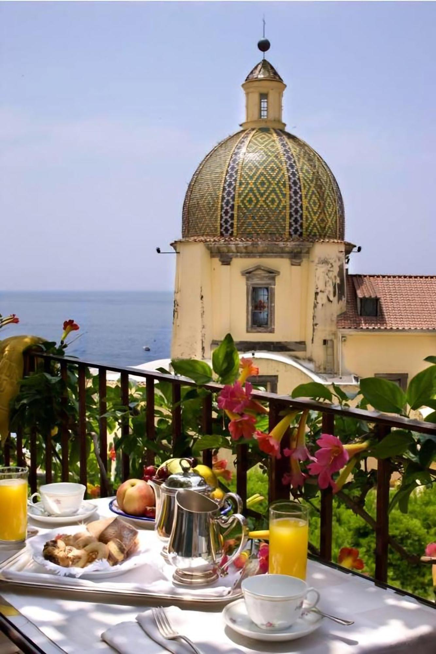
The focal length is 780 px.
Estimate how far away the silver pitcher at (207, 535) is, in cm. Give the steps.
Edge pixels: (191, 490), (191, 587)
Real span ≈ 20.0 cm
Apparent span = 587 - 490 = 97 px
Distance = focal length × real span / apparent span = 780 × 20.0 / 97 = 160.8 cm
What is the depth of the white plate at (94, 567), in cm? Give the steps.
Edge pixels: (30, 551), (148, 559)
Real span ≈ 24.6 cm
Apparent span = √((148 - 30)² + (559 - 551)²) = 118 px
Distance = focal length × real span / apparent span = 780 × 24.6 / 118 = 162.6 cm
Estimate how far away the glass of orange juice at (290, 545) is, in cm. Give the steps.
Edge pixels: (289, 501), (289, 575)
Real span ≈ 15.4 cm
Apparent span = 575 - 501 = 74 px
Distance = focal length × real span / apparent span = 780 × 15.4 / 74 = 162.3 cm
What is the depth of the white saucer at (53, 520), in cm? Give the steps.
Edge pixels: (27, 513), (95, 512)
Real span ≈ 17.6 cm
Apparent span = √((95 - 27)² + (513 - 512)²) = 68 px
Distance = focal length × real span / apparent span = 780 × 17.6 / 68 = 201.9 cm
